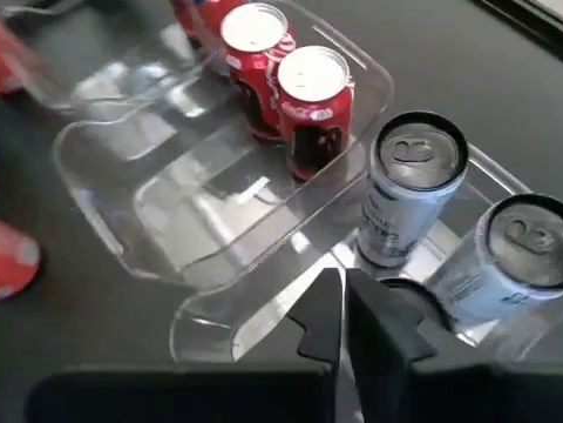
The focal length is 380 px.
The depth at the red Coca-Cola can near (317,99) is two hundred sixty-five millimetres.
To grasp the red Coca-Cola can near (317,99), the gripper must open about fifty-five millimetres.
